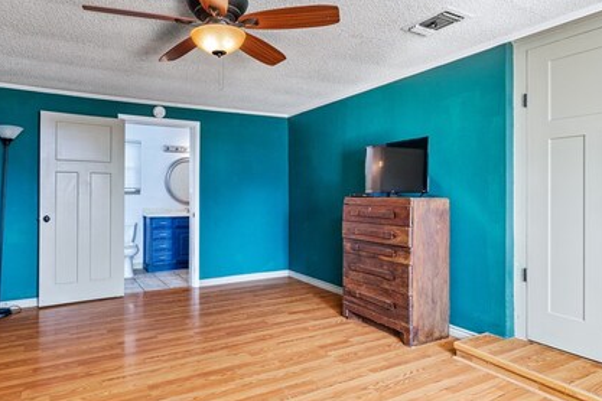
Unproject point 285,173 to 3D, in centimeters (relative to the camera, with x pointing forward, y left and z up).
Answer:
(568, 24, 39)

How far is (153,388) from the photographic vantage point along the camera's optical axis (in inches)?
94.4

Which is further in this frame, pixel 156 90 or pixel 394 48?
pixel 156 90

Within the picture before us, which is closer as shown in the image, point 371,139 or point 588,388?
point 588,388

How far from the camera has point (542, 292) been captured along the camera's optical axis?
2.93 metres

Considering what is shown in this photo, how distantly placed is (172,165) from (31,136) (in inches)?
100

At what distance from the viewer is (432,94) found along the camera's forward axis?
3.56m

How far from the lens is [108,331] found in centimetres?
341

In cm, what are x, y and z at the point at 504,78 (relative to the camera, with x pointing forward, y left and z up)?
(301, -151, 91)

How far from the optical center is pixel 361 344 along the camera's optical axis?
3.16 m

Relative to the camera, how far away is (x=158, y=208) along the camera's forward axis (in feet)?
20.4

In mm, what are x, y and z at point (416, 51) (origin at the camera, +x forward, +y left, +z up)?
(3231, -925, 1210)

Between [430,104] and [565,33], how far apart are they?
1.09m

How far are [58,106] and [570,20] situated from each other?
469 cm

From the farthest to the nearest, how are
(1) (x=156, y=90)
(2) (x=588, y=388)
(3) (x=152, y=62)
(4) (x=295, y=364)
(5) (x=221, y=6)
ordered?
(1) (x=156, y=90)
(3) (x=152, y=62)
(4) (x=295, y=364)
(2) (x=588, y=388)
(5) (x=221, y=6)

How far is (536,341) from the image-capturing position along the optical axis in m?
2.97

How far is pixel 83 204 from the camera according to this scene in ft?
14.1

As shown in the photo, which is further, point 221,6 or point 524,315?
point 524,315

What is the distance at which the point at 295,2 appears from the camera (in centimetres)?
233

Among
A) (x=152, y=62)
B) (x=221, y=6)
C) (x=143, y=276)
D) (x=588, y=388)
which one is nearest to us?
(x=221, y=6)

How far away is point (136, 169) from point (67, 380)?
4275 mm

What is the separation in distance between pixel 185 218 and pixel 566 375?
4.95 meters

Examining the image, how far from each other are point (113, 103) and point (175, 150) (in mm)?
2070
